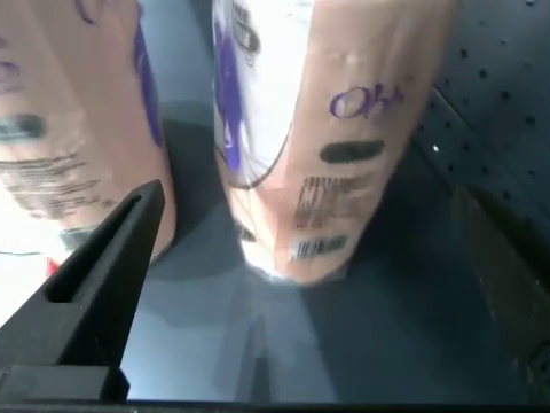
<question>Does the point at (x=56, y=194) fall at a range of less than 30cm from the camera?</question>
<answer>yes</answer>
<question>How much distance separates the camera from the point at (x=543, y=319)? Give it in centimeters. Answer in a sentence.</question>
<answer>By my estimate, the point at (x=543, y=319) is 8.0cm from the camera.</answer>
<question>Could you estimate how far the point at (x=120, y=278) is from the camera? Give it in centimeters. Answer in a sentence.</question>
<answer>The point at (x=120, y=278) has a depth from the camera of 9.5cm.</answer>
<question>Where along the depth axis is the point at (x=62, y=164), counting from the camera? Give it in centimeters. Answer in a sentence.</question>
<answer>The range from the camera to the point at (x=62, y=164) is 15.6cm.</answer>
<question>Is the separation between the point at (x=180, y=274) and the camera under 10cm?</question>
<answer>no</answer>
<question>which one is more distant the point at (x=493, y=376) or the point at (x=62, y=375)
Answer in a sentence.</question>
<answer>Of the point at (x=493, y=376) and the point at (x=62, y=375), the more remote from the camera is the point at (x=493, y=376).</answer>
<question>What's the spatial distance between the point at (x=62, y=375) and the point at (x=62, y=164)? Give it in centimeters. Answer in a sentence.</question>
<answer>The 3D distance between the point at (x=62, y=375) and the point at (x=62, y=164) comes to 11.6cm.</answer>
